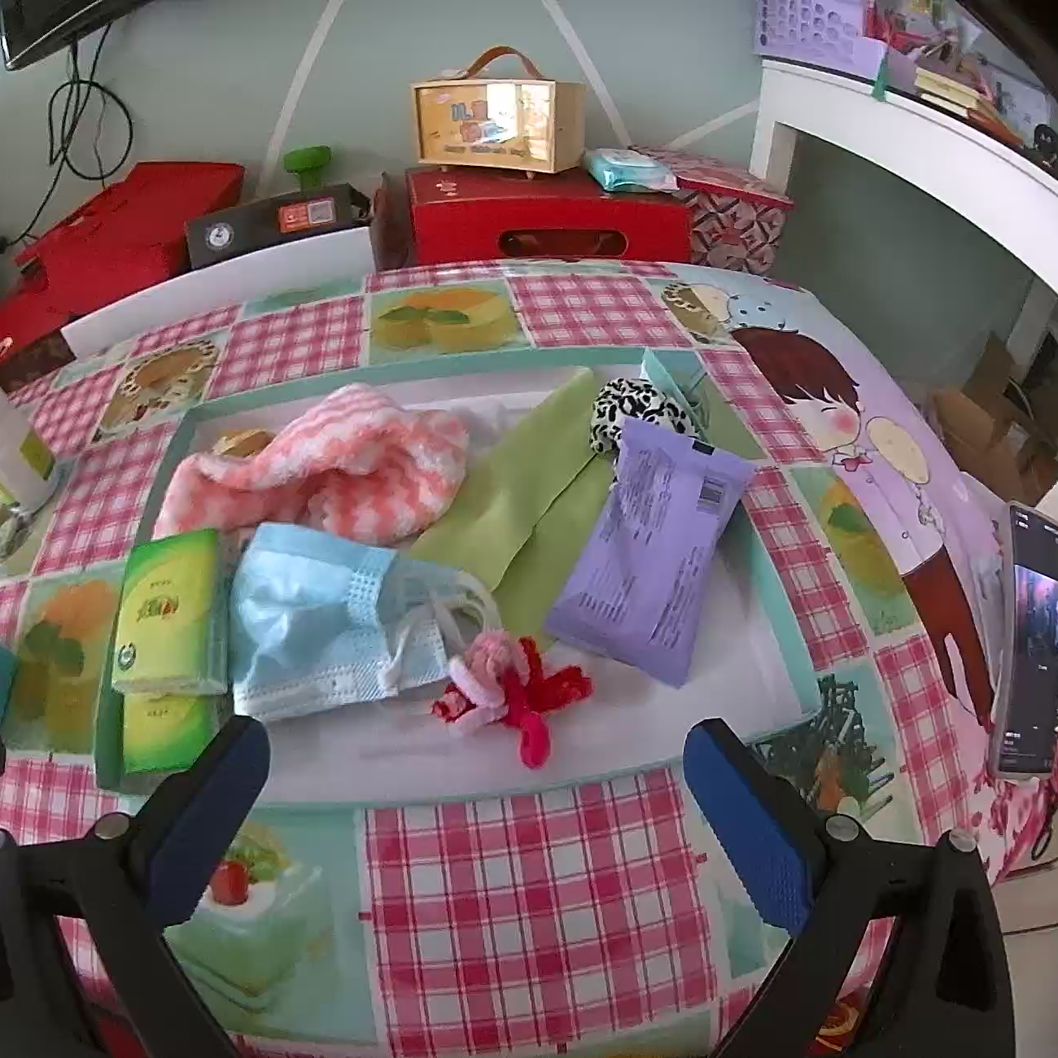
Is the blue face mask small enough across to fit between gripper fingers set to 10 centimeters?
Yes.
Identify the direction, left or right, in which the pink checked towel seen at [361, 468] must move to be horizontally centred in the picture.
Right.
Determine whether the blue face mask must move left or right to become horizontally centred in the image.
Right.
